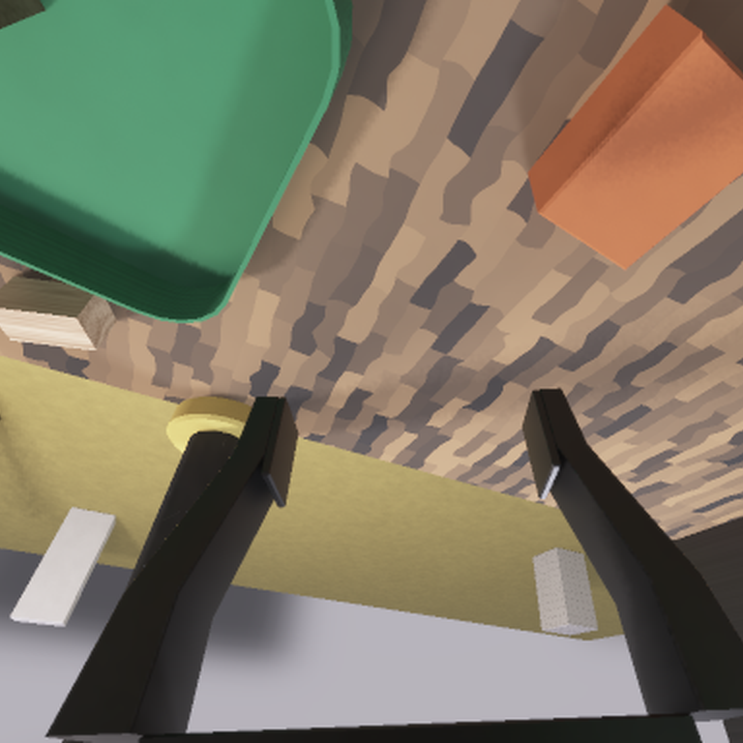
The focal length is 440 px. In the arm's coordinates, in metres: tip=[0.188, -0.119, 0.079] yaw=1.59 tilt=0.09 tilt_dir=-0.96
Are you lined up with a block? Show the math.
Block: pixel (654, 142)
Going straight down, the gripper lands at: (423, 198)
Gap right in the image ≈ 0.086 m
Gap up in the image ≈ 0.043 m
Image right, in the arm's axes = (cos(yaw), sin(yaw)) = (cos(1.59), sin(1.59)) = (-0.019, 1.000)
Image up, in the arm's axes = (-sin(yaw), cos(yaw)) = (-1.000, -0.019)
Move = gap right · image right + gap up · image up = 0.086 · (-0.019, 1.000) + 0.043 · (-1.000, -0.019) = (-0.045, 0.085) m
New position = tip + move = (0.188, -0.119) + (-0.045, 0.085) = (0.143, -0.034) m
Distance to move = √((-0.045)² + 0.085²) = 0.096 m
Lined up (within 0.02 m)? 0.096 ≥ 0.02, so no
